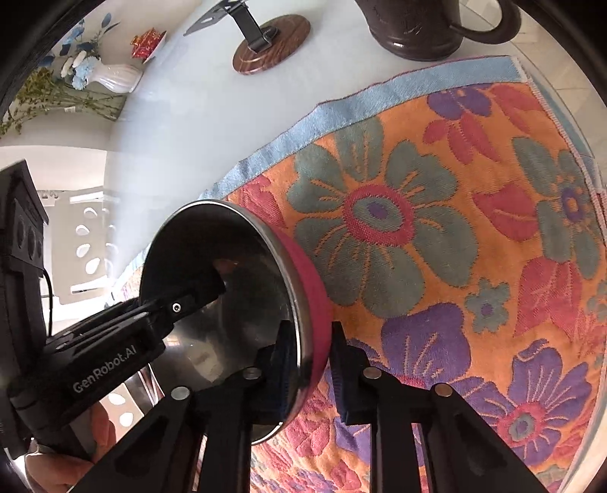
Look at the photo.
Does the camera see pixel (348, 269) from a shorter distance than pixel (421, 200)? no
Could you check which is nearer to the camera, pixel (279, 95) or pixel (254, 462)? pixel (279, 95)
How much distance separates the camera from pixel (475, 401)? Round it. about 9 centimeters
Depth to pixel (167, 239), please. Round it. about 12 centimeters
